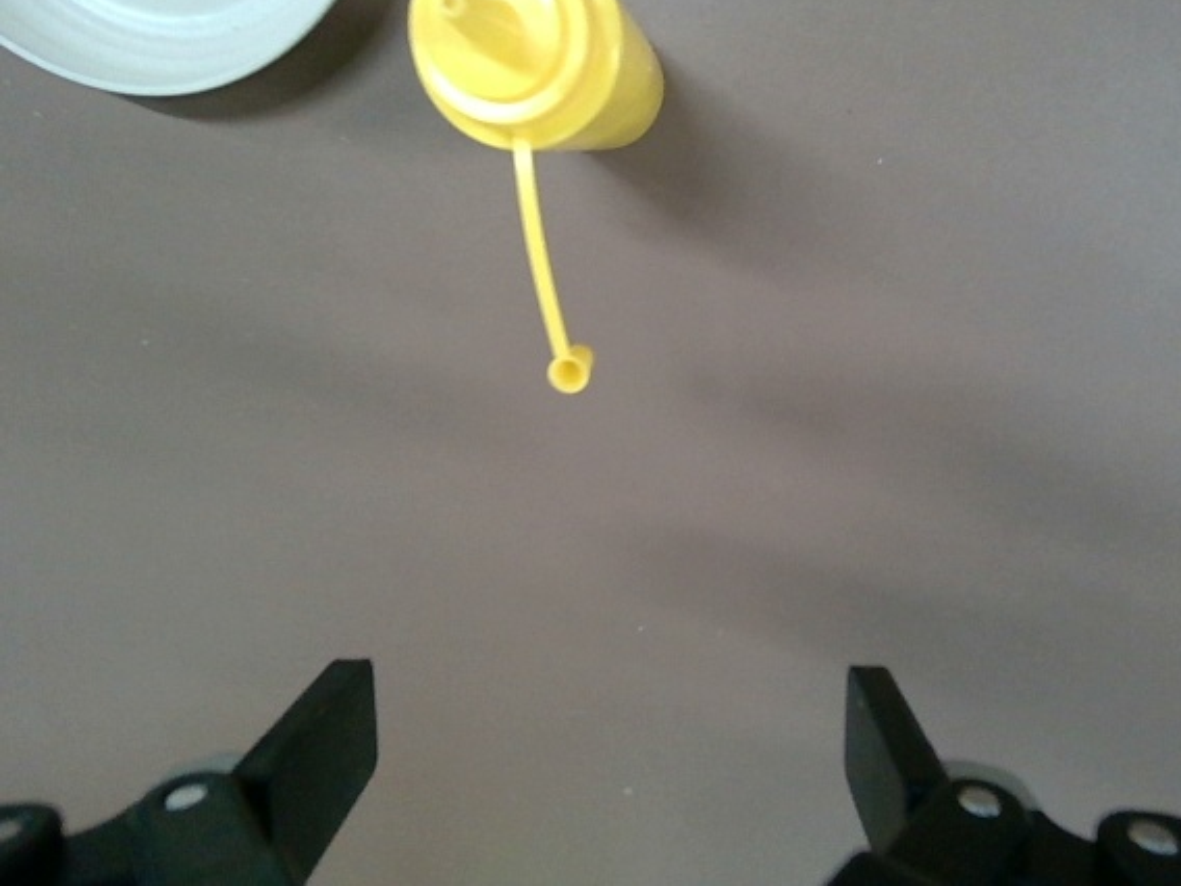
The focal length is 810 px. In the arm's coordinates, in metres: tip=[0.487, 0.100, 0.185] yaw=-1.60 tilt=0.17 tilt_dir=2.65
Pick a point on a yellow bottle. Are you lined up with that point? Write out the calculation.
Yellow bottle: at (535, 38)
Going straight down, the gripper lands at: (675, 409)
Offset right in the picture ≈ -0.018 m
Offset up in the picture ≈ 0.127 m
Picture right, in the arm's axes = (cos(yaw), sin(yaw)) = (cos(-1.60), sin(-1.60)) = (-0.029, -1.000)
Picture up, in the arm's axes = (-sin(yaw), cos(yaw)) = (1.000, -0.029)
Move = offset right × picture right + offset up × picture up = -0.018 × (-0.029, -1.000) + 0.127 × (1.000, -0.029) = (0.128, 0.014) m
Goal = tip + move = (0.487, 0.100) + (0.128, 0.014) = (0.615, 0.114) m
Length of the move = √(0.128² + 0.014²) = 0.129 m
Lined up (within 0.02 m)? 0.129 ≥ 0.02, so no
